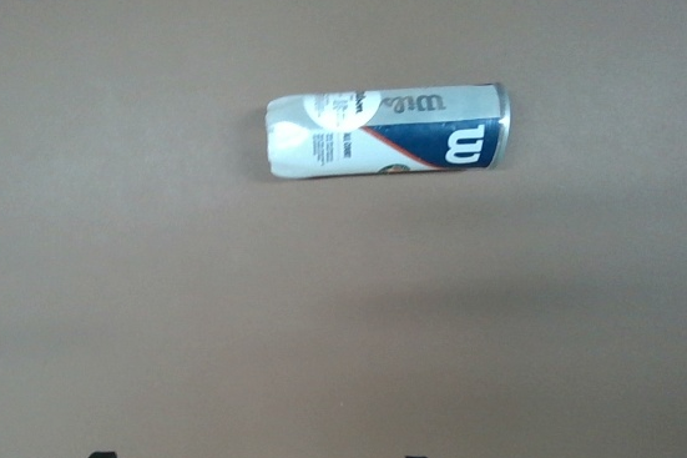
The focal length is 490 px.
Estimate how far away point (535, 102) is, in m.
0.48
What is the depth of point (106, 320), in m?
0.56
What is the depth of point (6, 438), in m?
0.60
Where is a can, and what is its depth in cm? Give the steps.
Position in the image: (441, 127)
Edges: (268, 137), (509, 124)
Size in pixels = sqrt((509 - 268)^2 + (137 - 124)^2) = 241 px
Physical size ≈ 21.2 cm
Depth = focal length * physical size / size in pixels = 490 * 21.2 / 241 = 43.1 cm
